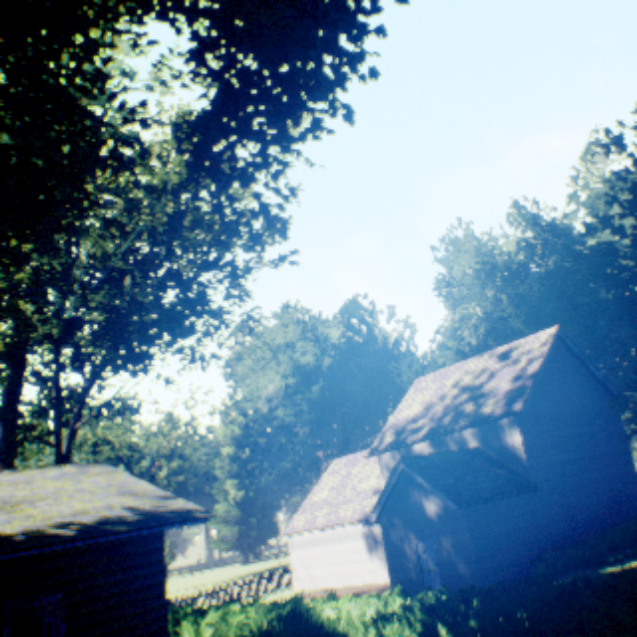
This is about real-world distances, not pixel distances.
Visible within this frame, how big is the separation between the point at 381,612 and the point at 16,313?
16218 mm

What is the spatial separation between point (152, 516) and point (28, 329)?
1354cm

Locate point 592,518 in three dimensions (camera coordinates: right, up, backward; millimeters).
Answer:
(13765, -10031, -30933)

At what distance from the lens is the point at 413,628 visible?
592 inches

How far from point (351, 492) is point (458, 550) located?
16358mm

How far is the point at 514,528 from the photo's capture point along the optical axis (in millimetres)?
27323

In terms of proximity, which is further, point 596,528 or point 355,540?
point 355,540

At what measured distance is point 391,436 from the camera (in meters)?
37.4

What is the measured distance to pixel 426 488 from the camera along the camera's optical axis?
27617 millimetres

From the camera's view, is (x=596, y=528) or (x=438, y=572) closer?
(x=438, y=572)

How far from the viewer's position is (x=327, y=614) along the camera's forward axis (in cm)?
1758

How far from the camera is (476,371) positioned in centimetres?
3647

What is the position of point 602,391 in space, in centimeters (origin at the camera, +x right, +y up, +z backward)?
(1662, -428, -3554)

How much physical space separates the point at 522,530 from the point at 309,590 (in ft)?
59.6

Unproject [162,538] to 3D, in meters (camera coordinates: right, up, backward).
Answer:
(-3.39, -4.92, -15.51)

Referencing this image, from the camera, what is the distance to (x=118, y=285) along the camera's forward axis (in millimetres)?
30032

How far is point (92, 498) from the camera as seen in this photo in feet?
53.2

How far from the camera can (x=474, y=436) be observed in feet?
104

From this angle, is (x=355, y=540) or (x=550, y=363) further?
(x=355, y=540)

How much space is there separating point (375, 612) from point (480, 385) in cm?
2015

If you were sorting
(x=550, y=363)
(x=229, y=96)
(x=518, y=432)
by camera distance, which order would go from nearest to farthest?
1. (x=229, y=96)
2. (x=518, y=432)
3. (x=550, y=363)

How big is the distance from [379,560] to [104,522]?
84.6 feet

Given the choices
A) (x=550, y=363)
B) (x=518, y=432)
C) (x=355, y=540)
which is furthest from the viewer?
(x=355, y=540)
